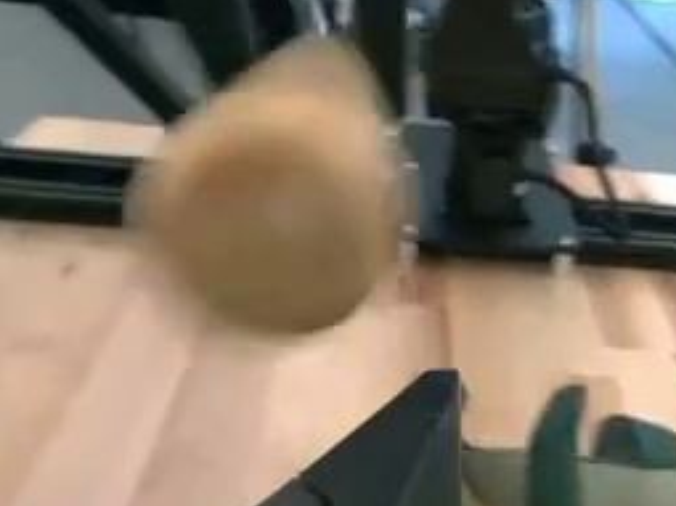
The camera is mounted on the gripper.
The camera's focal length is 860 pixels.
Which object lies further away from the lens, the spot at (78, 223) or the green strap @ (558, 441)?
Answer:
The spot at (78, 223)
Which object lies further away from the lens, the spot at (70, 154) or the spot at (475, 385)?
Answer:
The spot at (70, 154)
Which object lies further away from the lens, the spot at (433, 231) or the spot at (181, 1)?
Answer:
The spot at (433, 231)
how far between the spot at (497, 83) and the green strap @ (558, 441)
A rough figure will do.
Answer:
Roughly 14 inches
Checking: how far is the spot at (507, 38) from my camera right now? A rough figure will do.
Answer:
Roughly 20 inches
